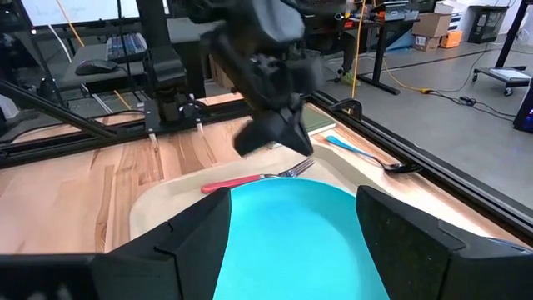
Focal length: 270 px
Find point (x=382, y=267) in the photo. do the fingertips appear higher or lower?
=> higher
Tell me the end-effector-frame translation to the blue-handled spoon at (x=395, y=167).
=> 208 millimeters to the right, 143 millimeters down and 351 millimeters forward
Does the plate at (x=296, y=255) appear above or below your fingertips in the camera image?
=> below
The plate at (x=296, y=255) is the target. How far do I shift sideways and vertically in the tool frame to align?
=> 19 millimeters to the right and 187 millimeters down
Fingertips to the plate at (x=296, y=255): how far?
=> 259 millimeters
